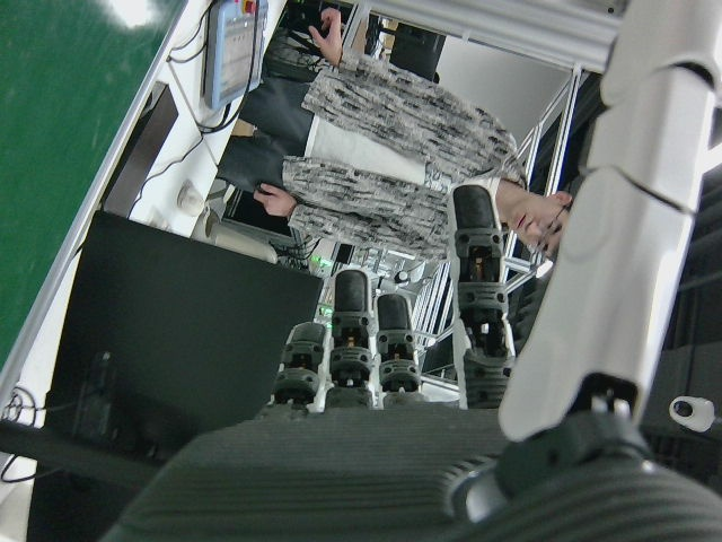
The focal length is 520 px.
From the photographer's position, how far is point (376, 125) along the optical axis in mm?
1427

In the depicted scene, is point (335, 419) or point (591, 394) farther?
point (335, 419)

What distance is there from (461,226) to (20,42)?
0.215 metres

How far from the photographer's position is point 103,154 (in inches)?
12.86

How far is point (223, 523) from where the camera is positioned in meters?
0.077

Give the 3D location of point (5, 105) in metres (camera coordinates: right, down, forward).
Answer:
(-0.164, -0.078, 0.238)

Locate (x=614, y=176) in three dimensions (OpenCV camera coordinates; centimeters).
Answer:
(4.0, -1.6, 8.3)

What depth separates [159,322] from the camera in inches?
25.89

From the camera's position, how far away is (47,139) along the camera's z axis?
0.891 ft

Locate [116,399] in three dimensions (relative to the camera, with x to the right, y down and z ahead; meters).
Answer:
(-0.313, 0.158, 0.665)

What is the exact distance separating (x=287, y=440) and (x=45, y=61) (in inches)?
9.93

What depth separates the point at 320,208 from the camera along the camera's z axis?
151.7cm

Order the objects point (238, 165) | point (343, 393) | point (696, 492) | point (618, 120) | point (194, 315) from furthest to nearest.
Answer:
point (238, 165)
point (194, 315)
point (343, 393)
point (618, 120)
point (696, 492)

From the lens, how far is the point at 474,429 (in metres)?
0.096

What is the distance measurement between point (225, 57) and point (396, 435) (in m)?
1.173

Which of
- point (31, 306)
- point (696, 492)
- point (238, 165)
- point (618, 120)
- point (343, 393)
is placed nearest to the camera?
point (696, 492)

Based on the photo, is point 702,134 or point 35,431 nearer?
point 702,134

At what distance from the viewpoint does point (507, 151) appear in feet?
4.831

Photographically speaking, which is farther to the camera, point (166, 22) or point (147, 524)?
point (166, 22)

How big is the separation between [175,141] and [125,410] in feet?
1.913

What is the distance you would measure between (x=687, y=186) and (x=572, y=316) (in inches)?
1.04

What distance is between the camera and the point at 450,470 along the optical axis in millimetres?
84

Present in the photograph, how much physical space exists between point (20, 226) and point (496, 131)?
1.379 metres
